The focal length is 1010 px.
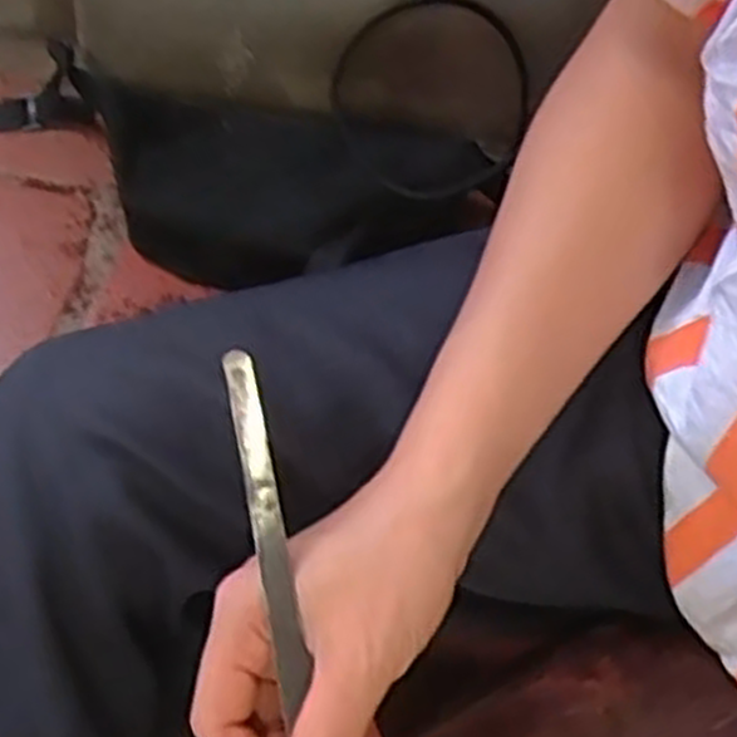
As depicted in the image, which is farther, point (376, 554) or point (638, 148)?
point (638, 148)

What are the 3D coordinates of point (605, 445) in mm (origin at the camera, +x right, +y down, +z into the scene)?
(94, 30, 415)

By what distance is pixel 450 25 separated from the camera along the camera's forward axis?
0.699 m

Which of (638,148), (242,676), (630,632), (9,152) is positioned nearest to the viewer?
(242,676)

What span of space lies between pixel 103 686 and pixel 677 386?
0.253 m

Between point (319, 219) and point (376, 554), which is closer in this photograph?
point (376, 554)

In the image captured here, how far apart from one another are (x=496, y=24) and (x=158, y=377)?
431mm

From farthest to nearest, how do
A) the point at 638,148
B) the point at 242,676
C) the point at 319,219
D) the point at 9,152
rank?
the point at 9,152
the point at 319,219
the point at 638,148
the point at 242,676

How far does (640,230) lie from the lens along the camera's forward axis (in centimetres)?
38.9

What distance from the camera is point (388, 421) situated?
1.354 ft

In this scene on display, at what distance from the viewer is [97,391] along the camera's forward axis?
380 millimetres

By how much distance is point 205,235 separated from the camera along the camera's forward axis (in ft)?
2.227

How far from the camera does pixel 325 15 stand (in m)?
0.703

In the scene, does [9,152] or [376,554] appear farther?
[9,152]

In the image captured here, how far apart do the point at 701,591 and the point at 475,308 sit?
0.149 meters

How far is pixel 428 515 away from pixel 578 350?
0.305 ft

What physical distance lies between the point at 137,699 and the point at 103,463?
4.40 inches

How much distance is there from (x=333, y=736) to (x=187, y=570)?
0.096 meters

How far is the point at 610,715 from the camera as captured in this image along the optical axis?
1.396 feet

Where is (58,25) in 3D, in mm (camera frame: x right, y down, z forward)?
(-261, -289, 815)

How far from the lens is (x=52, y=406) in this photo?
0.379 m

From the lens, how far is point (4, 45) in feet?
2.674

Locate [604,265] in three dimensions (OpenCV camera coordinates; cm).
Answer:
(8.8, -3.9, 38.7)
